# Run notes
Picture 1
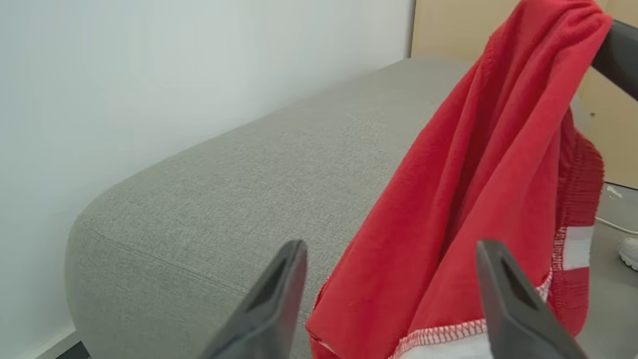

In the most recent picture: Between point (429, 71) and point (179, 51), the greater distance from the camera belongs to point (429, 71).
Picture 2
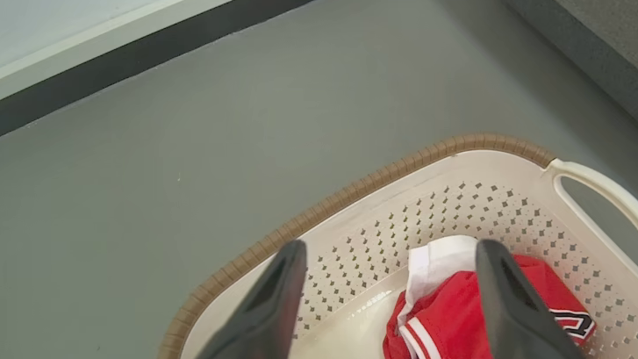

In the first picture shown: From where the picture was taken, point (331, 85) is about 115 cm away.
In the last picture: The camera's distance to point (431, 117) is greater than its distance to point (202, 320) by 23 cm.
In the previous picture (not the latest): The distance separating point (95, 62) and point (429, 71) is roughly 69 cm.
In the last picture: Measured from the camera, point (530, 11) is 47 cm away.
